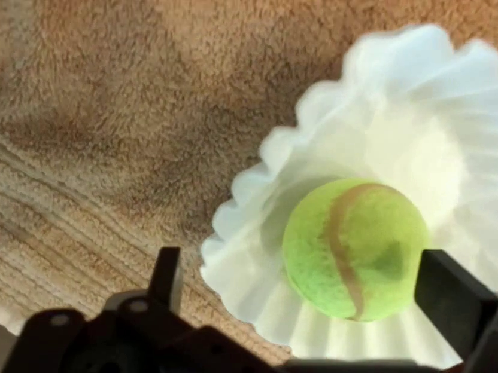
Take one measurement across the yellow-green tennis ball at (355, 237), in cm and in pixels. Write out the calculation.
Real size ≈ 6.1 cm
Opposite edges: (334, 317), (371, 181)
Apparent size = √((371 - 334)² + (317 - 181)²) = 141 px
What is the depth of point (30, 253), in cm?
24.5
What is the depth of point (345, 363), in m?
0.10
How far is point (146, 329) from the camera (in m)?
0.11
